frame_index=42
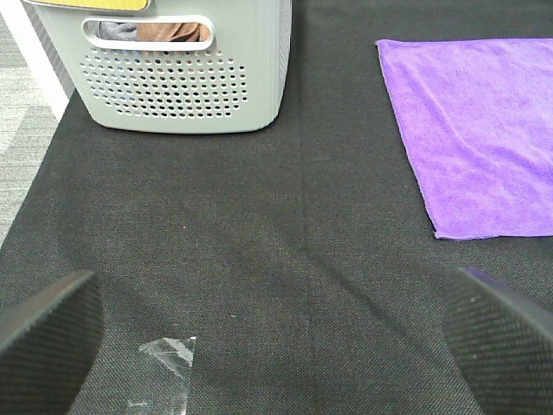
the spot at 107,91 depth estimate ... 458 millimeters
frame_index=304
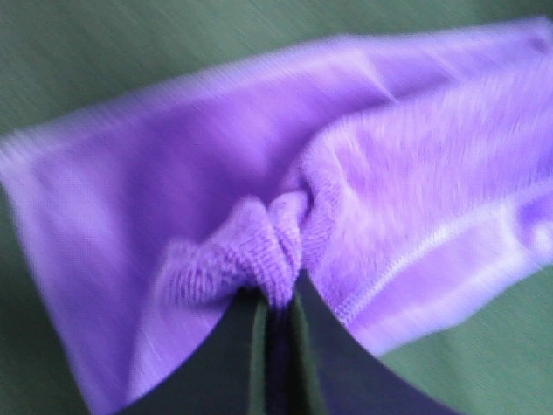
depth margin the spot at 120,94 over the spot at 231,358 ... 111 millimeters
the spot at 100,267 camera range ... 179 millimeters
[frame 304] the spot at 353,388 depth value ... 67 millimeters
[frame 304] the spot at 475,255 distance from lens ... 225 millimeters
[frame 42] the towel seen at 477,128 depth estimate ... 507 millimeters
